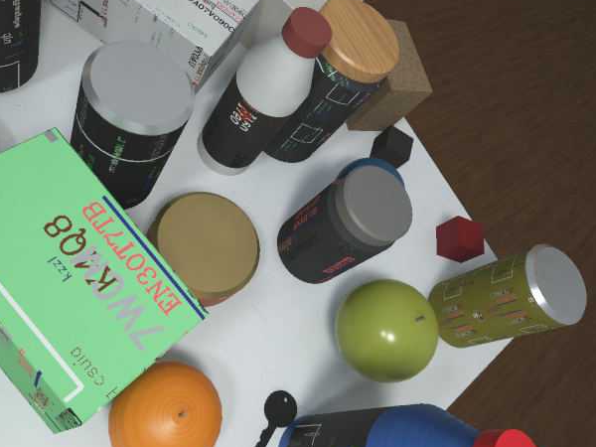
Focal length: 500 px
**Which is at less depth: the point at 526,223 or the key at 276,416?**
key at 276,416

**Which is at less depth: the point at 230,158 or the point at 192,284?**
point at 192,284

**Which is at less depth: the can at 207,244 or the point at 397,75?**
can at 207,244

